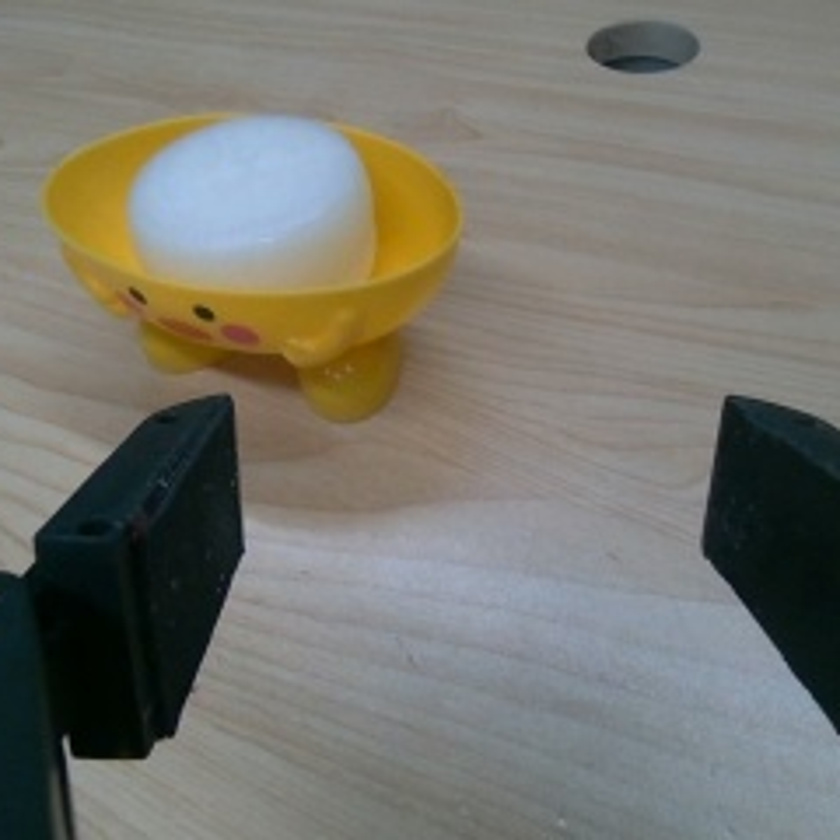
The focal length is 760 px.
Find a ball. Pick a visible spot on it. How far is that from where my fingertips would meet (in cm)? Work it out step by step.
Where the fingertips would meet: pixel (472, 463), depth ≈ 11.2 cm
Ball: pixel (253, 197), depth ≈ 19.0 cm
Forward = object depth - fingertip depth = 19.0 - 11.2 = 7.8 cm
Right of the fingertips ≈ -4.8 cm
Down from the fingertips ≈ -6.2 cm
Distance = sqrt(forward^2 + right^2 + down^2) = sqrt(7.8^2 + (-4.8)^2 + (-6.2)^2) = 11.1 cm
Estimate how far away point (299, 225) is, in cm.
18.8
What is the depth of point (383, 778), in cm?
16.3
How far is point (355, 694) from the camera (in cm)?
17.5
